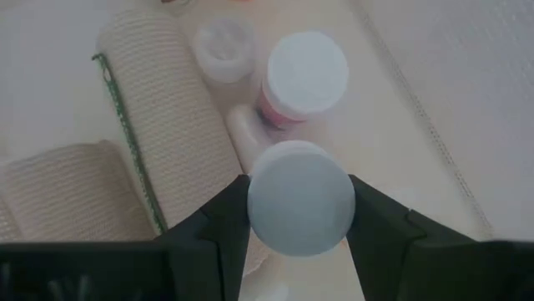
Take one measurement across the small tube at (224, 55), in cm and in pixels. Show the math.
Actual span ~ 4.3 cm
Endpoints: (224, 17), (224, 83)
Span in pixels = 83 - 17 = 66 px
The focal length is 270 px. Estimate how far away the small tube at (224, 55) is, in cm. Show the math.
Distance from the camera = focal length * actual span / span in pixels = 270 * 4.3 / 66 = 17.6 cm
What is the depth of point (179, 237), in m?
0.063
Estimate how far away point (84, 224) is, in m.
0.154
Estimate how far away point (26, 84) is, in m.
0.189
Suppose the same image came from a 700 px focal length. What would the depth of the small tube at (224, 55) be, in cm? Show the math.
Distance from the camera = focal length * actual span / span in pixels = 700 * 4.3 / 66 = 45.6 cm
